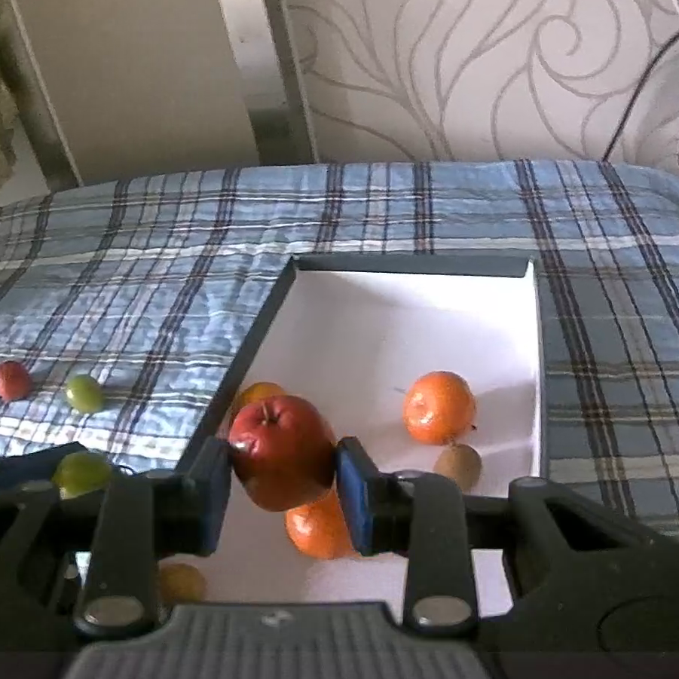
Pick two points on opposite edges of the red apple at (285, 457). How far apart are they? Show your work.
True size ≈ 2.9 cm
Edges: (264, 398), (301, 503)
Apparent size = √((301 - 264)² + (503 - 398)²) = 111 px
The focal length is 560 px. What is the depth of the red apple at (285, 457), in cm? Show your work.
Depth = focal length × true size / apparent size = 560 × 2.9 / 111 = 14.6 cm
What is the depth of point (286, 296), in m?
0.391
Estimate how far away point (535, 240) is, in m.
0.422
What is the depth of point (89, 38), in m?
0.612
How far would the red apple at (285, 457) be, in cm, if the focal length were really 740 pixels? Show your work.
Depth = focal length × true size / apparent size = 740 × 2.9 / 111 = 19.3 cm
